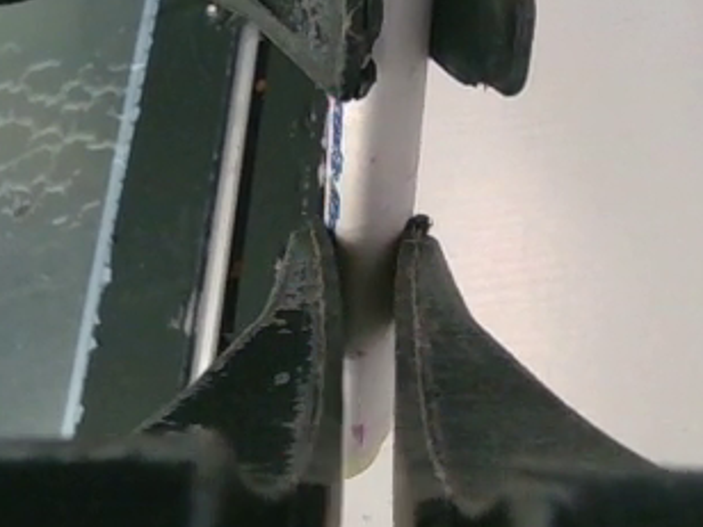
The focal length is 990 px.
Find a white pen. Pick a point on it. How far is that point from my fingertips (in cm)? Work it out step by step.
Where the fingertips would meet: pixel (374, 253), depth ≈ 14.9 cm
White pen: pixel (380, 119), depth ≈ 12.2 cm
Forward = object depth − fingertip depth = 12.2 − 14.9 = -2.7 cm
Right of the fingertips ≈ 0.1 cm
Down from the fingertips ≈ -2.0 cm
Straight-line distance = √(forward² + right² + down²) = √((-2.7)² + 0.1² + (-2.0)²) = 3.4 cm
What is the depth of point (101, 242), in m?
0.482
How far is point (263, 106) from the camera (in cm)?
47.5
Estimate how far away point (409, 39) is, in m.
0.120
